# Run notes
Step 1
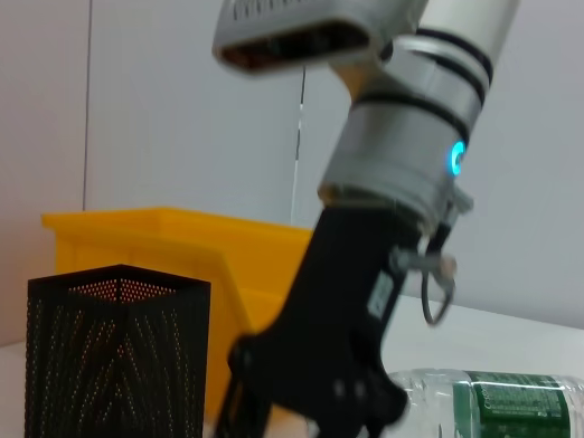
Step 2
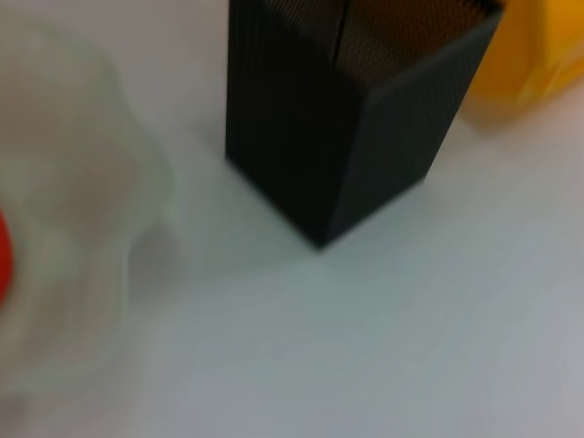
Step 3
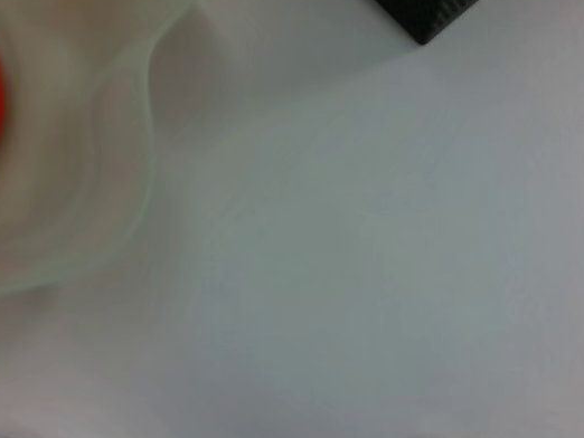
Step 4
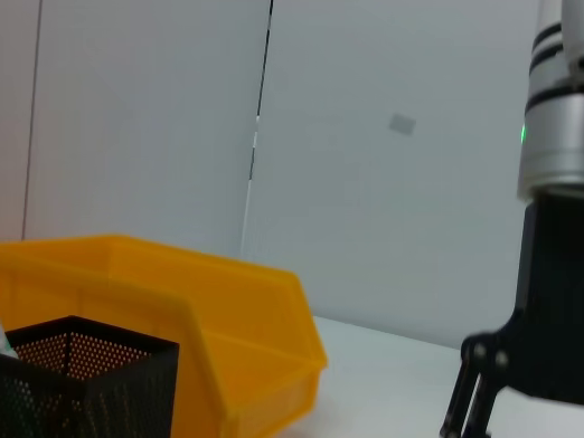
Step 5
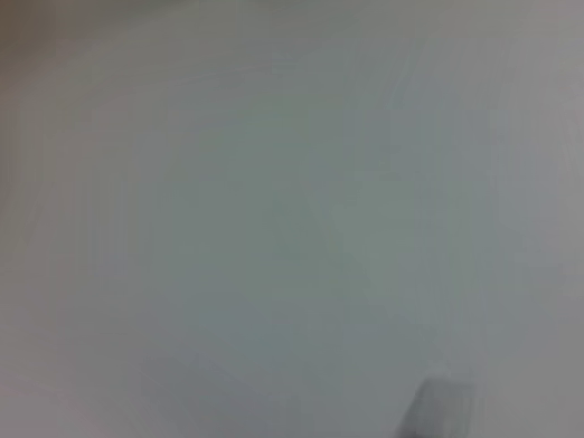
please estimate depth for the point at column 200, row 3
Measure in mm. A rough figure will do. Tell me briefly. Depth: 232mm.
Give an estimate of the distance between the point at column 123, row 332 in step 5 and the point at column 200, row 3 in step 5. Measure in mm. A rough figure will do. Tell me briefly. Estimated: 112mm.
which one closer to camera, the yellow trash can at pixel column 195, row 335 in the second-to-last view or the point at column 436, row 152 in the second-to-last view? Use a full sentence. The yellow trash can at pixel column 195, row 335 in the second-to-last view is in front.
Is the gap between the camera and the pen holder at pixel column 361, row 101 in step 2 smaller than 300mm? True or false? True
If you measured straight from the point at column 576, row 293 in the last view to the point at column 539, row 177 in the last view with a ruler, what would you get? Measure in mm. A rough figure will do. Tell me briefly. Roughly 38mm.
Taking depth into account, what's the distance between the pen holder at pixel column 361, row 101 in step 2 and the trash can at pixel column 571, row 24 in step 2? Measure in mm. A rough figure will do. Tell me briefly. Around 145mm, point to point.
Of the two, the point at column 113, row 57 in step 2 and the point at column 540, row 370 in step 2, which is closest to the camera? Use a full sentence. That would be the point at column 540, row 370 in step 2.
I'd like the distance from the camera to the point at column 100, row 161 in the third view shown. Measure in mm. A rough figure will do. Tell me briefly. Maybe 208mm.
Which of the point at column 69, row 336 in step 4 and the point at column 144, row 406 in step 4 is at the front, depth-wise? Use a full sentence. The nearer one is the point at column 144, row 406 in step 4.
